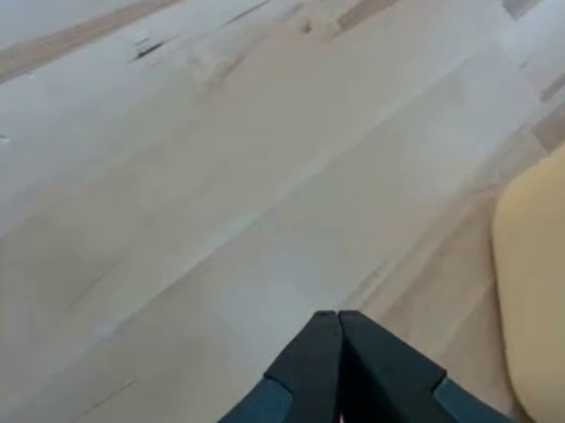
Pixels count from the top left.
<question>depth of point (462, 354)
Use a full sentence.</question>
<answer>From where the picture was taken, point (462, 354) is about 219 millimeters away.</answer>
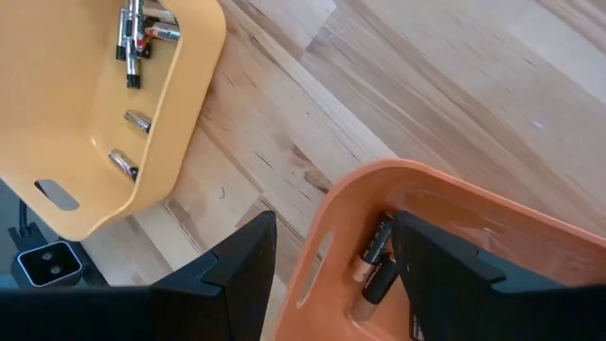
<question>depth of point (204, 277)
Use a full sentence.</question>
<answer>From where the picture was taken, point (204, 277) is about 61 millimeters away.</answer>
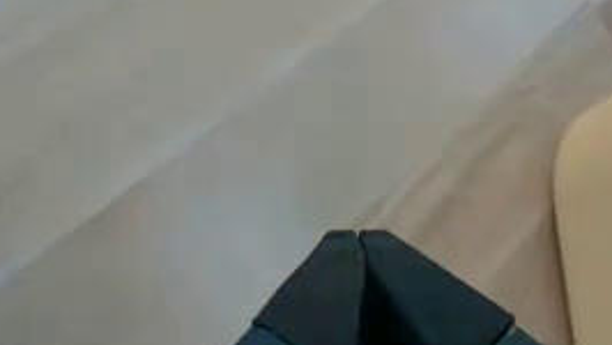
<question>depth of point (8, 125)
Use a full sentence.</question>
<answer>From where the picture was taken, point (8, 125) is about 182 millimeters away.</answer>
